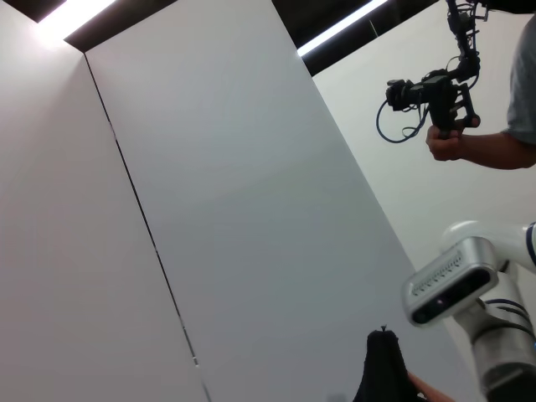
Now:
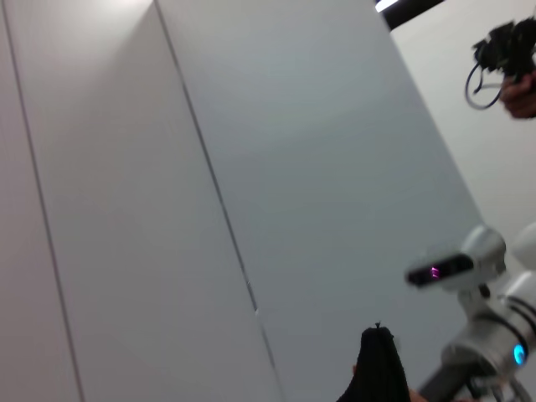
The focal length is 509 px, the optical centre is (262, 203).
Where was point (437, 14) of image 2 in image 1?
[357, 61]
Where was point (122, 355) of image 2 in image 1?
out of view
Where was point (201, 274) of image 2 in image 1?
[141, 334]
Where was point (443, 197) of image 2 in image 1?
[375, 244]
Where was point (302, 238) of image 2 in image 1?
[243, 289]
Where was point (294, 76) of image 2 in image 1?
[229, 130]
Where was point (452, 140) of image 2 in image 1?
[377, 178]
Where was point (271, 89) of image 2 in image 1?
[207, 141]
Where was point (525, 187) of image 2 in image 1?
[445, 221]
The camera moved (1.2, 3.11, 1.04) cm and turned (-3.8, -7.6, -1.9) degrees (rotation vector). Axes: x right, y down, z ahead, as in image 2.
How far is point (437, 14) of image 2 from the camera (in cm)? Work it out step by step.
In image 1: (357, 61)
Lens distortion: small
Without the rotation = (357, 61) rotated by (3.8, 7.6, 1.9) degrees = (438, 23)
Parallax in y = 23 − 14 = 9 px, too small to triangulate
Estimated depth ≈ 227.7 cm
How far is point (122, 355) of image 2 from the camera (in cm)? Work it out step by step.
In image 1: out of view, so can't triangulate
Estimated depth ≈ 59.8 cm
